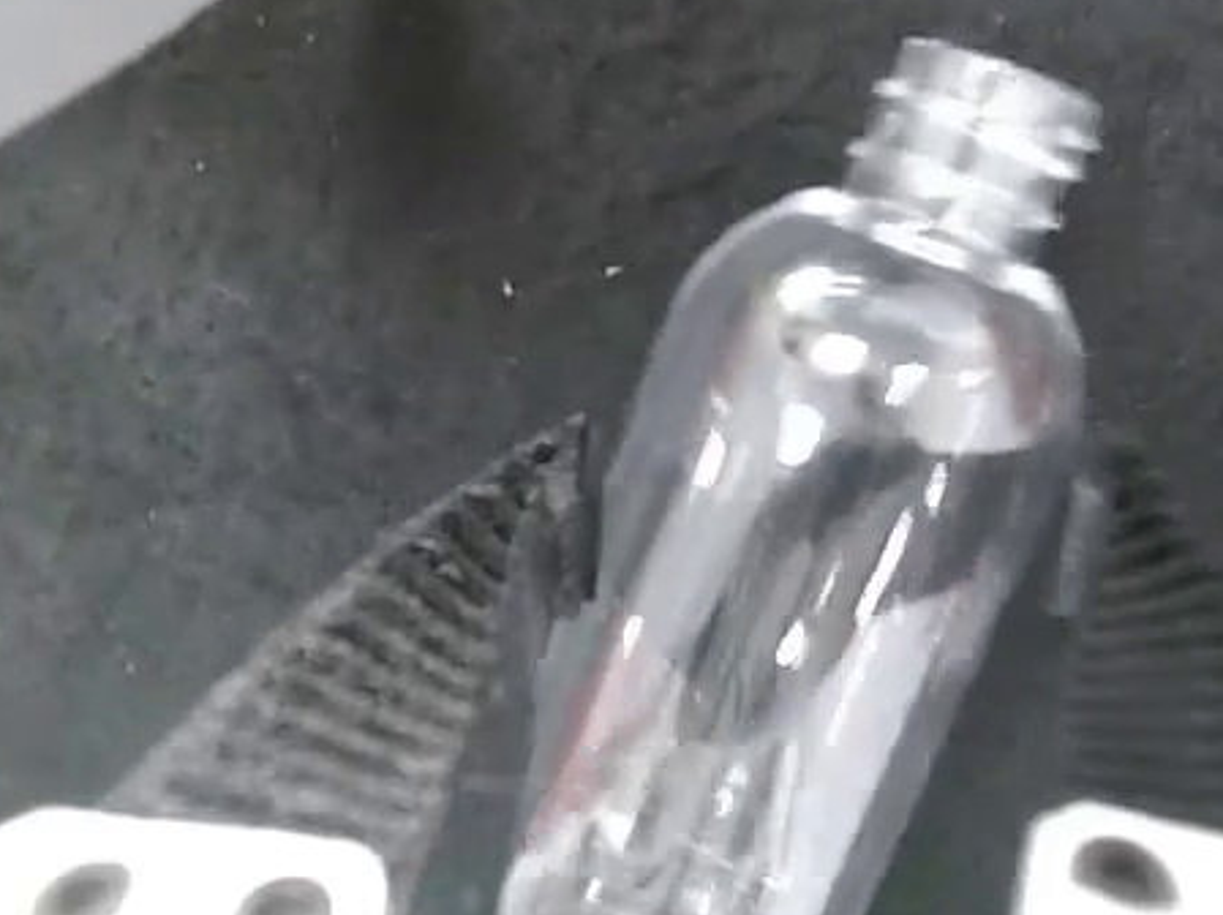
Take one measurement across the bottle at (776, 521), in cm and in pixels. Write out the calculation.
Physical size ≈ 4.3 cm
Endpoints: (614, 463), (1003, 604)
Size in the image = sqrt((1003 - 614)^2 + (604 - 463)^2) = 414 px
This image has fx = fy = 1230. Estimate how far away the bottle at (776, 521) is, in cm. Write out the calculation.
Distance from the camera = focal length * physical size / size in the image = 1230 * 4.3 / 414 = 12.8 cm
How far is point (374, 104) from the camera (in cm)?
14.8
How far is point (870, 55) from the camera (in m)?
0.138
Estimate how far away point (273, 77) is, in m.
0.149
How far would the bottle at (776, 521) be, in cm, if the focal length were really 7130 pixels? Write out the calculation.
Distance from the camera = focal length * physical size / size in the image = 7130 * 4.3 / 414 = 74.1 cm
